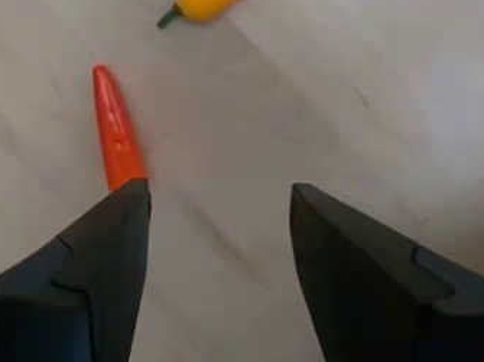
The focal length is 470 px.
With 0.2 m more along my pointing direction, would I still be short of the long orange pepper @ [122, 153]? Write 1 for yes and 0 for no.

0

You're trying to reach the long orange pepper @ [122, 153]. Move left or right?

left

